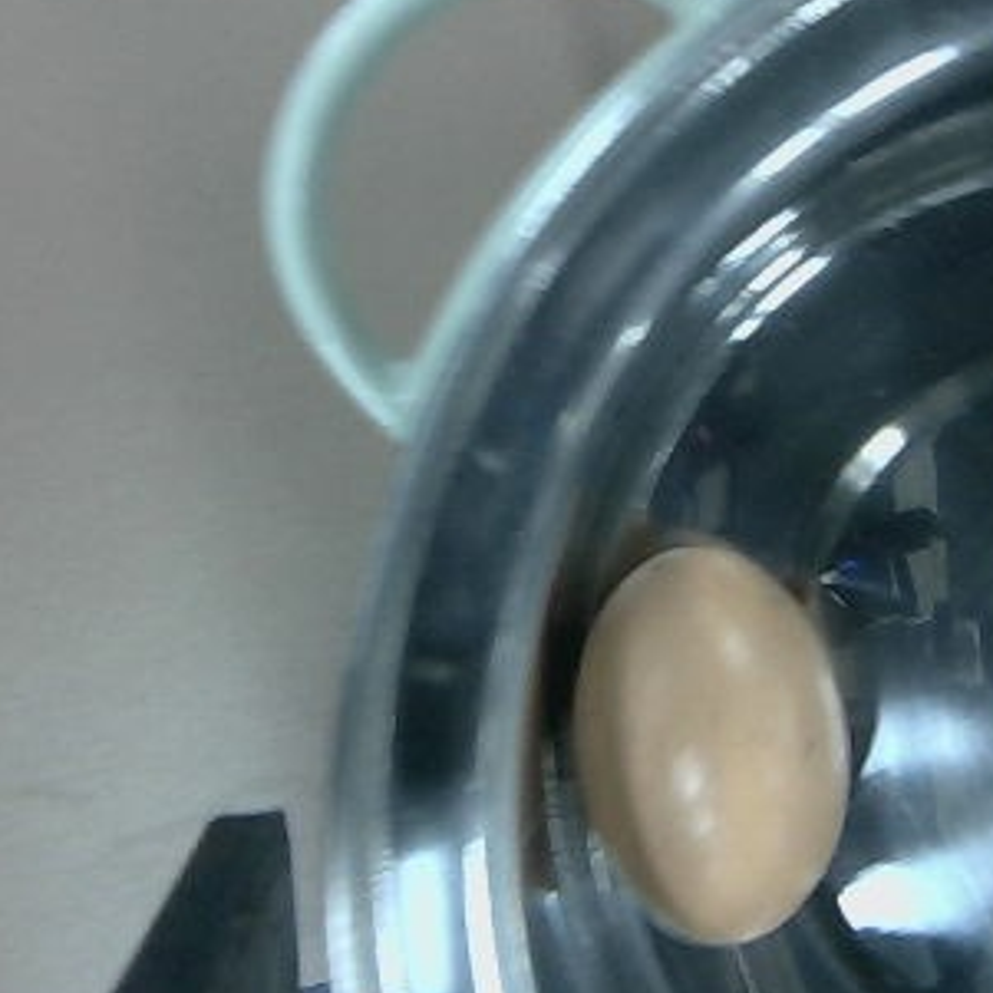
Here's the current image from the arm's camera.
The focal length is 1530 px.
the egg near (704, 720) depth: 23.0 cm
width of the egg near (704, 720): 4.3 cm
